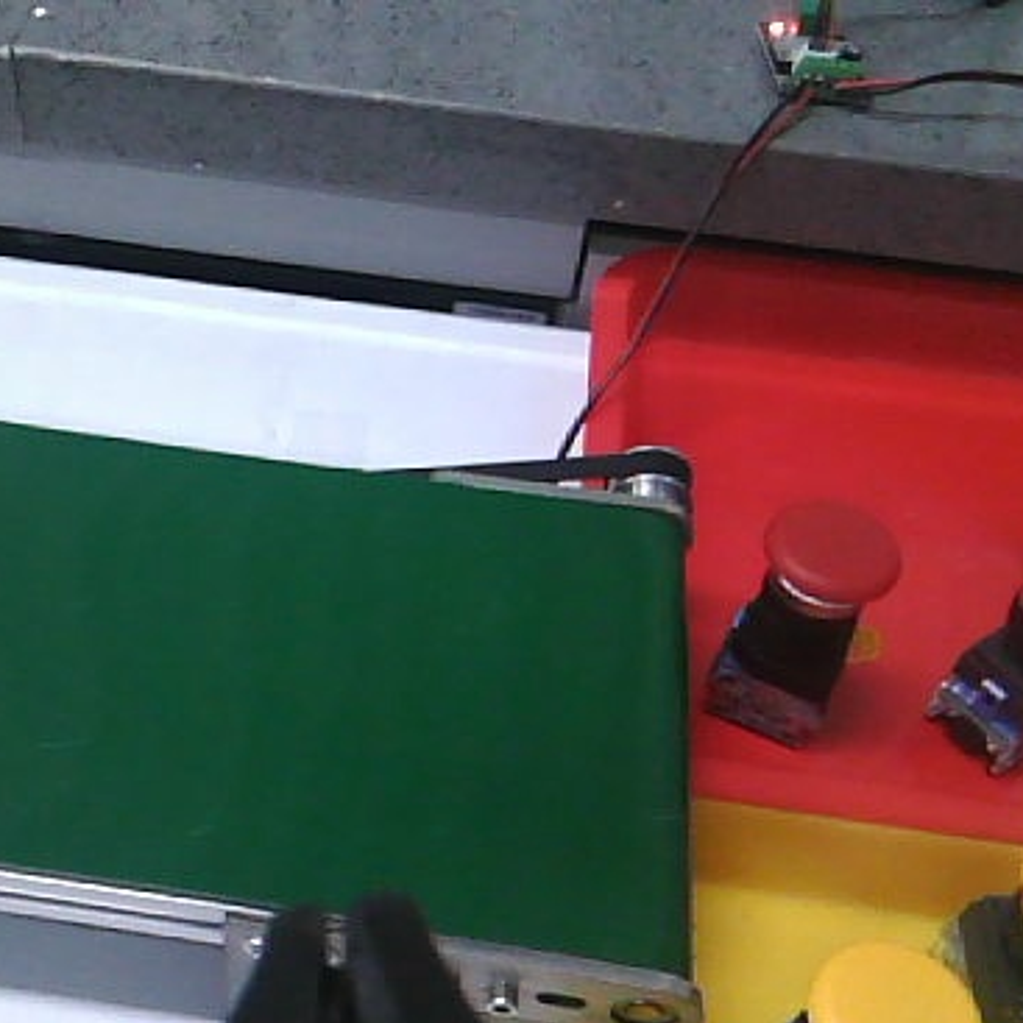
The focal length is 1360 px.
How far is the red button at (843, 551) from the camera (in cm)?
37.4
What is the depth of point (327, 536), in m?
0.40
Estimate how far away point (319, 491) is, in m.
0.41
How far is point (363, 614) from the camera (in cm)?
37.9
